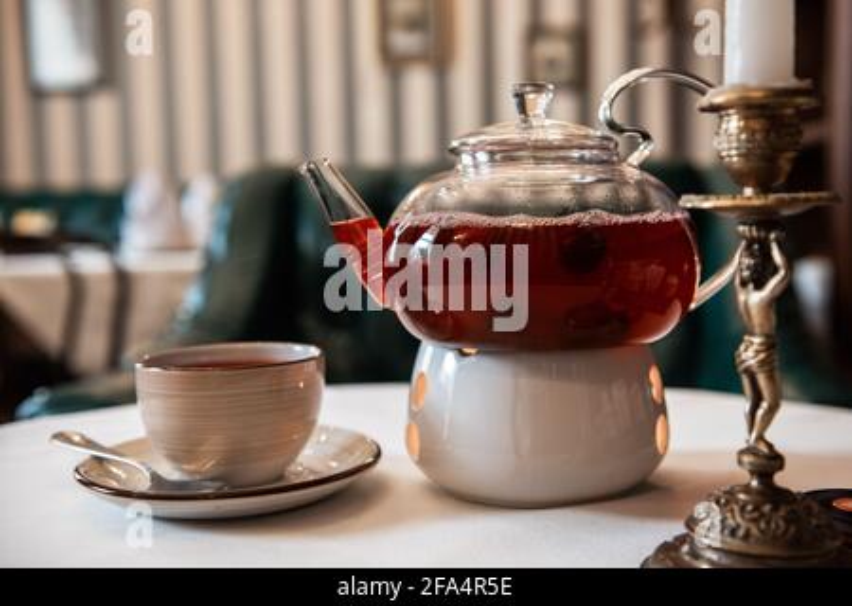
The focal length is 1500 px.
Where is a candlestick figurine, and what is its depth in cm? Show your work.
Pixel: (760, 285)
Edges: (741, 88), (760, 565)
Size in pixels = √((760 - 741)² + (565 - 88)²) = 477 px
Actual size ≈ 20.4 cm
Depth = focal length · actual size / size in pixels = 1500 · 20.4 / 477 = 64.2 cm
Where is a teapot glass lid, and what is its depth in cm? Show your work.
Pixel: (534, 135)
Edges: (457, 139), (616, 142)
Size in pixels = √((616 - 457)² + (142 - 139)²) = 159 px
Actual size ≈ 8.2 cm
Depth = focal length · actual size / size in pixels = 1500 · 8.2 / 159 = 77.4 cm
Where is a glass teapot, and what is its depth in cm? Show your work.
Pixel: (529, 239)
Edges: (332, 224), (733, 262)
Size in pixels = √((733 - 332)² + (262 - 224)²) = 403 px
Actual size ≈ 20.4 cm
Depth = focal length · actual size / size in pixels = 1500 · 20.4 / 403 = 75.9 cm
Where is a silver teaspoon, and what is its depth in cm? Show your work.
Pixel: (133, 463)
Edges: (52, 436), (222, 489)
Size in pixels = √((222 - 52)² + (489 - 436)²) = 178 px
Actual size ≈ 9.7 cm
Depth = focal length · actual size / size in pixels = 1500 · 9.7 / 178 = 81.7 cm
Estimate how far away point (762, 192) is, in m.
0.641
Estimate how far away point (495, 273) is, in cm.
73.5
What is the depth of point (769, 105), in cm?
62.8
